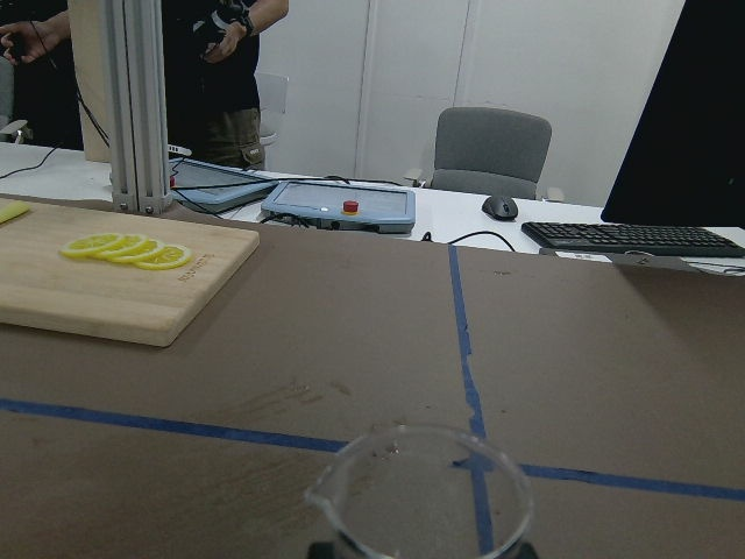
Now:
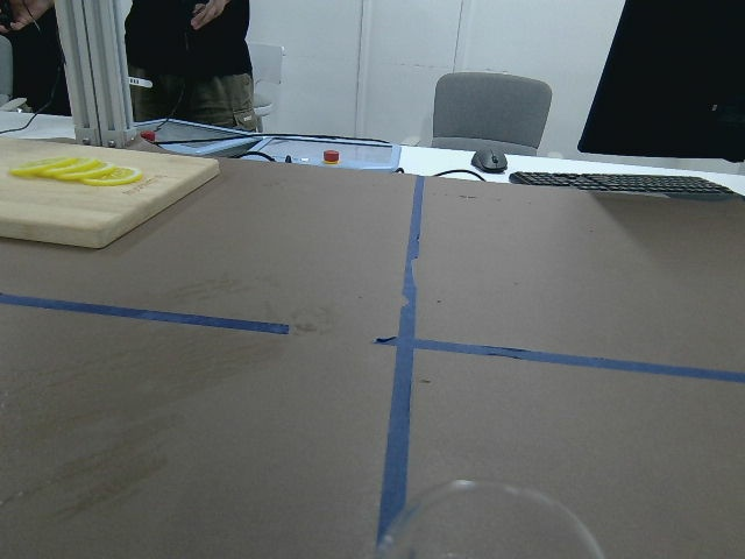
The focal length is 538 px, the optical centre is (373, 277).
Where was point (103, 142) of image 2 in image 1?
[140, 208]
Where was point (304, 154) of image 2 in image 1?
[322, 202]
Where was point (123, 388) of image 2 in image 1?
[229, 530]
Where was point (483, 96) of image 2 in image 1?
[485, 131]
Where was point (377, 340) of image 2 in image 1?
[453, 463]
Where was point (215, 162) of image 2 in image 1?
[256, 234]
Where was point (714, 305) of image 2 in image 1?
out of view
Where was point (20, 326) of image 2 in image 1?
[111, 451]
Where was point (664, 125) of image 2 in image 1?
[683, 198]
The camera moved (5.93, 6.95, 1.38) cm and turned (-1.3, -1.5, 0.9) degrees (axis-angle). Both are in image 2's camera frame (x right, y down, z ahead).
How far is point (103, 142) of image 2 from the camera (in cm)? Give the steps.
Match in image 1: (140, 208)
Lens distortion: small
With the camera's turn undone = (140, 208) rotated by (1.3, 1.5, -0.9) degrees = (155, 200)
Disparity in y = 200 − 142 = 58 px
Pixels from centre = 200 − 277 = -77 px
Depth = (focal length × move down − pixels from centre × move ahead) ÷ disparity = (538 × 6.95 − (-77) × 1.38) ÷ 58 = (3739.1 − (-106.26)) ÷ 58 = 3845.36 ÷ 58 = 66.3 cm
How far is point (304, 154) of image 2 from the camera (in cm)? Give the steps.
Match in image 1: (322, 202)
Lens distortion: small
With the camera's turn undone = (322, 202) rotated by (1.3, 1.5, -0.9) degrees = (335, 190)
Disparity in y = 190 − 154 = 36 px
Pixels from centre = 190 − 277 = -87 px
Depth = (focal length × move down − pixels from centre × move ahead) ÷ disparity = (538 × 6.95 − (-87) × 1.38) ÷ 36 = (3739.1 − (-120.06)) ÷ 36 = 3859.16 ÷ 36 = 107.2 cm
